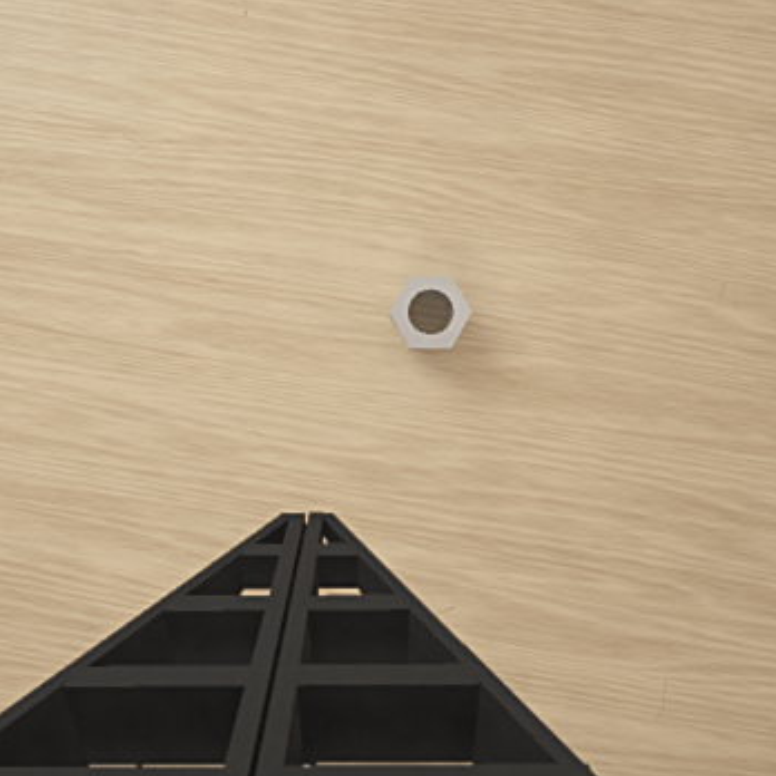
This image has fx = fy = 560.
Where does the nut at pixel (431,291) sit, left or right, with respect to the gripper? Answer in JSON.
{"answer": "right"}

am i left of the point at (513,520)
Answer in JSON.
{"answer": true}

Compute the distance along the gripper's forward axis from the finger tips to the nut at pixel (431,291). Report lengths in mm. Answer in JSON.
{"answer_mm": 112}

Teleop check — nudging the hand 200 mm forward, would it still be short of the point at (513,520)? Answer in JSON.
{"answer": false}

